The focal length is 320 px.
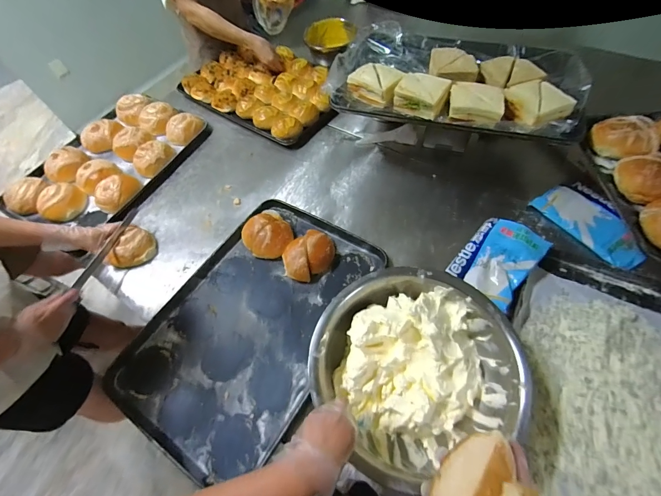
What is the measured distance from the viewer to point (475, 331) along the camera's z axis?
64.7 centimetres

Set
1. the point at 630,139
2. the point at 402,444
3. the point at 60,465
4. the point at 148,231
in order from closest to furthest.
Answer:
the point at 402,444 → the point at 630,139 → the point at 148,231 → the point at 60,465

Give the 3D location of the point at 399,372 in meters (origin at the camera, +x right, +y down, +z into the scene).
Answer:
(0.134, 0.242, 0.618)

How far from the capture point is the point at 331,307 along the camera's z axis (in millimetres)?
638

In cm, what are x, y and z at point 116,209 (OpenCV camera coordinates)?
(-63.4, -11.2, 94.0)

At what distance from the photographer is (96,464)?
1379 mm

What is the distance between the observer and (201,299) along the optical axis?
31.32 inches

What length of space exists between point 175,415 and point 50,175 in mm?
920

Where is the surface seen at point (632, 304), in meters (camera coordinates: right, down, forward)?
(0.655, 0.122, 0.687)

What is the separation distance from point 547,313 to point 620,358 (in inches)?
5.46

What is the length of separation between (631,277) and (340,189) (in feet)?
2.337

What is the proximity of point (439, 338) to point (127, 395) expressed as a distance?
667 mm

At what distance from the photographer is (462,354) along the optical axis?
1.968 feet

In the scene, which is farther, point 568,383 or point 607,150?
point 607,150

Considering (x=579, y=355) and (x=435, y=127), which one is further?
(x=435, y=127)

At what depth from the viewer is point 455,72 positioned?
32.48 inches

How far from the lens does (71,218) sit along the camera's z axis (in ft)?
3.163

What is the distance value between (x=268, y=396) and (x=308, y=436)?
25.2 cm

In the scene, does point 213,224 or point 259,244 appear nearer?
point 259,244

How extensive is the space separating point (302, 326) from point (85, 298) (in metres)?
1.645

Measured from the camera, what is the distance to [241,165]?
41.23 inches

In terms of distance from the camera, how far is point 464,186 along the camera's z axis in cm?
88.2

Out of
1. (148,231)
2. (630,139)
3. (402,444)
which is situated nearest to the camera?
(402,444)
